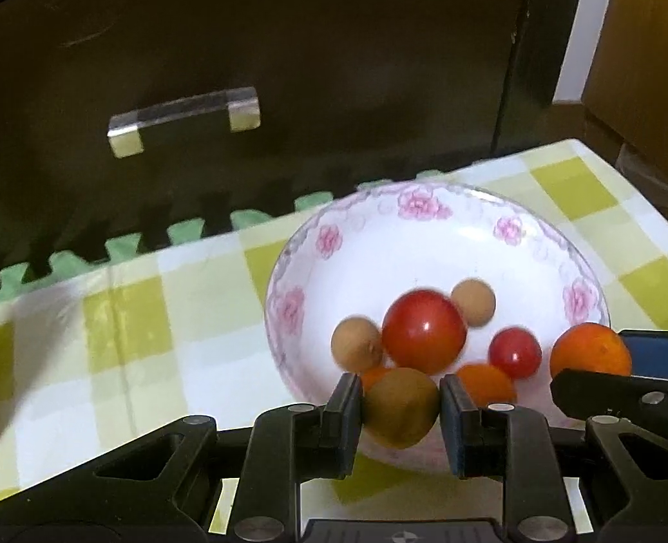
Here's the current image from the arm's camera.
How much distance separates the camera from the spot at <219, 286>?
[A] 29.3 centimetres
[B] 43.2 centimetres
[A] 29.3 centimetres

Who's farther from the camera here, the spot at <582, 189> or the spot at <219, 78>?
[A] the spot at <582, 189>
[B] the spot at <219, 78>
[A] the spot at <582, 189>

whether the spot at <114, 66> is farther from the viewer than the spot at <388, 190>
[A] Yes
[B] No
[B] No

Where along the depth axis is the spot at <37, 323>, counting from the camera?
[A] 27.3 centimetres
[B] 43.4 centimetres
[A] 27.3 centimetres

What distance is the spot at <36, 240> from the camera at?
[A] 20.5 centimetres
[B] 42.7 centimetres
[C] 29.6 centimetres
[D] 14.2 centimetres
[C] 29.6 centimetres

